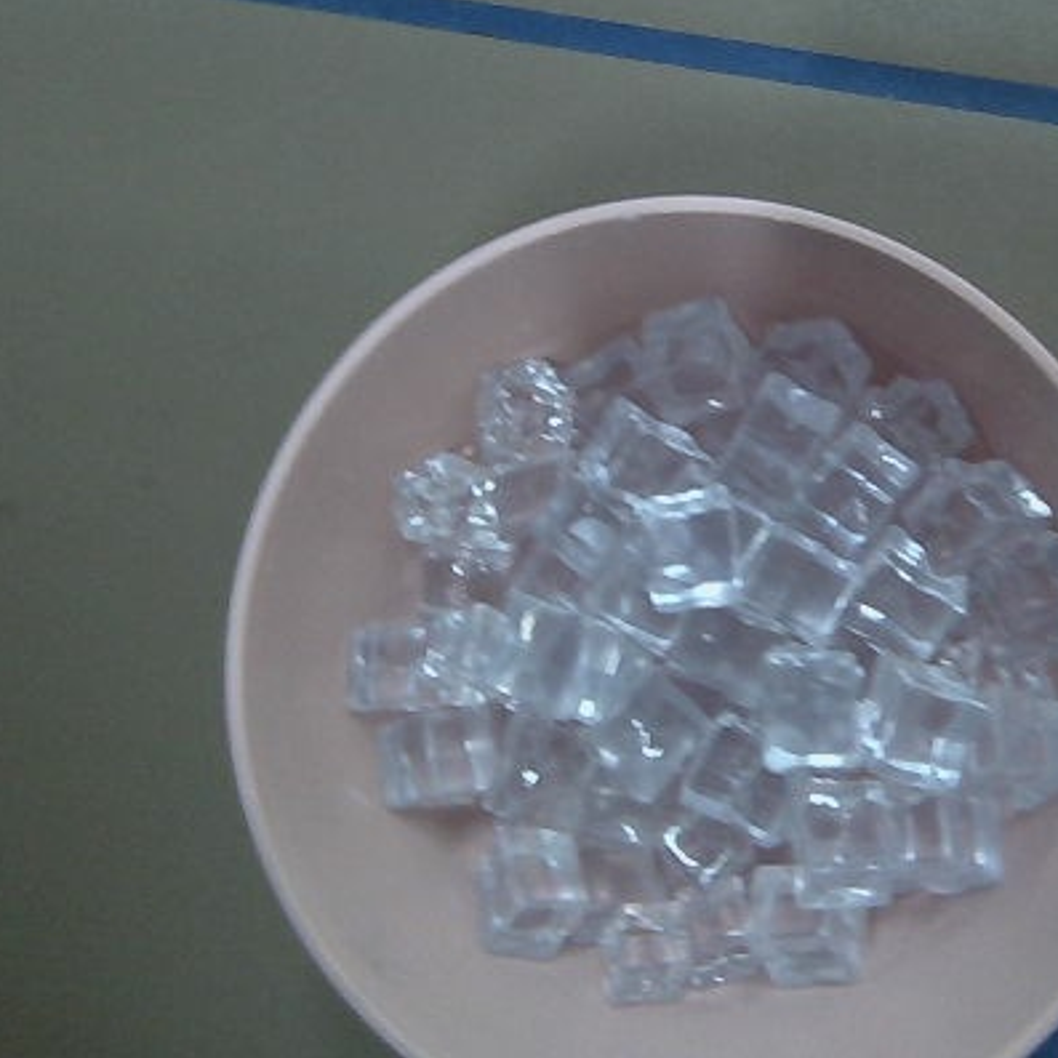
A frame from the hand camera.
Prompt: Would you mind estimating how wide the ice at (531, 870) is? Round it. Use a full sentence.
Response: The real width of the ice at (531, 870) is roughly 3 centimetres.

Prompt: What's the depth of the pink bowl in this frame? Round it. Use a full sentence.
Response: The pink bowl lies at roughly 27 centimetres from the camera.

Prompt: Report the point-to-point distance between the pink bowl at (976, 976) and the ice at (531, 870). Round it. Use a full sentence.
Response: The direct distance between the pink bowl at (976, 976) and the ice at (531, 870) works out to 11 centimetres.

